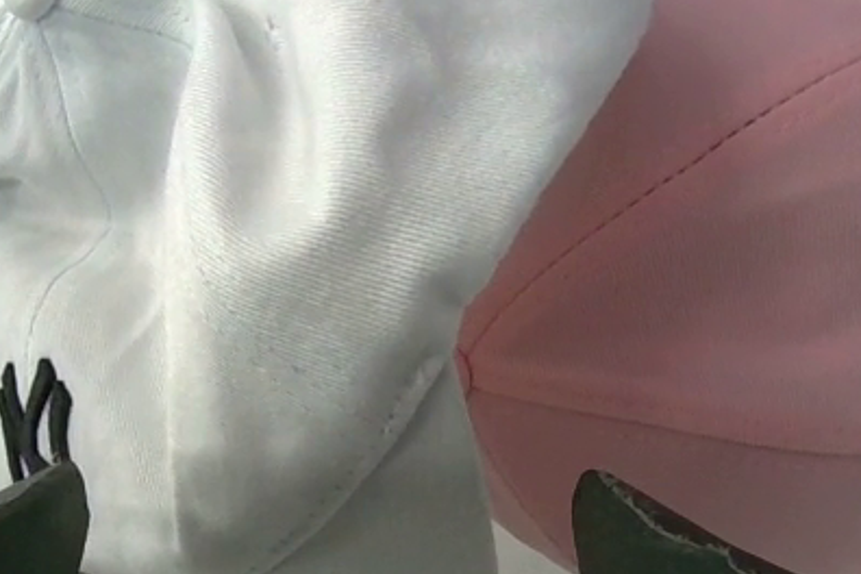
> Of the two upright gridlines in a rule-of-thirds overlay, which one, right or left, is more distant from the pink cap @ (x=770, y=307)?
Left
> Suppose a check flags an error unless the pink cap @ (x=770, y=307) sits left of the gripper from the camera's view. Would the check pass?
No
